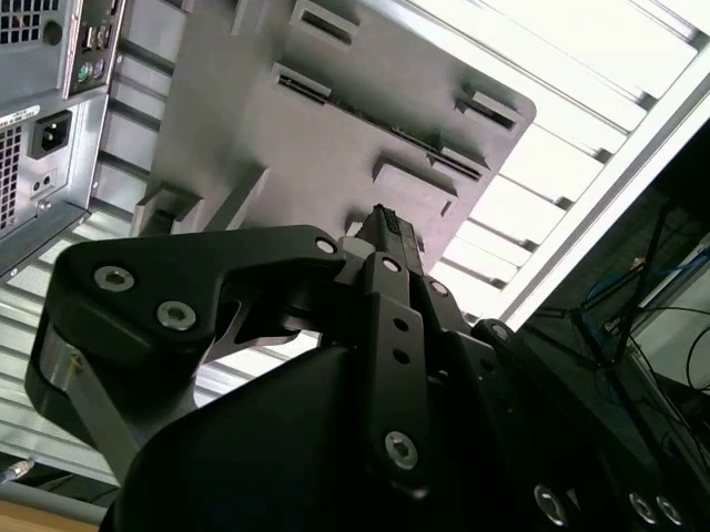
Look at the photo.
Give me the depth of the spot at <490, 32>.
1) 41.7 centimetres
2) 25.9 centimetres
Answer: 2
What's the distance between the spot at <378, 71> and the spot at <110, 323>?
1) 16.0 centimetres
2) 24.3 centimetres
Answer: 2
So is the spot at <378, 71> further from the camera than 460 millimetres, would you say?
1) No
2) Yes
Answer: 1
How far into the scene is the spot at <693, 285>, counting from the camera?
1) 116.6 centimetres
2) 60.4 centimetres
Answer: 1
